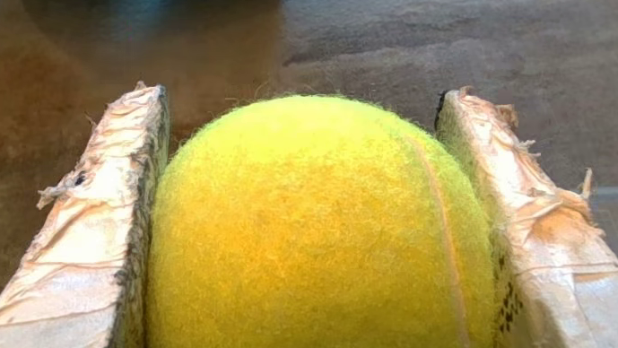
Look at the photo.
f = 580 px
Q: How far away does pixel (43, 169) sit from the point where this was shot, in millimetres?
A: The depth is 854 millimetres.
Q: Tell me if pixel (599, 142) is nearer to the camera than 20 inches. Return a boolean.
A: False
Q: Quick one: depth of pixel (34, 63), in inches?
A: It's about 38.2 inches away.
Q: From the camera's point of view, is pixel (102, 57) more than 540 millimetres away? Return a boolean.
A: True
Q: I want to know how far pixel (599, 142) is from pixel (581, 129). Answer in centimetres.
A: Roughly 3.1 centimetres.
